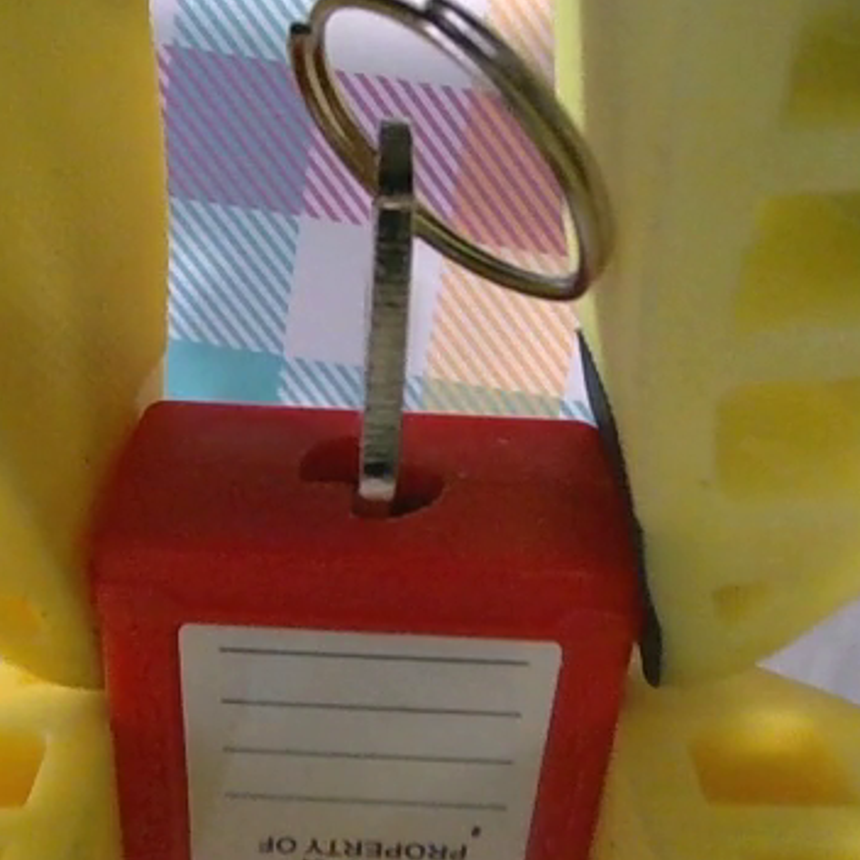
### Is the separation between the padlock at <365, 704> and the tool tip below 0.6 inches? (yes/no)
No.

### How far are the gripper fingertips from the key at <389, 313>? [inches]
Around 1.6 inches.

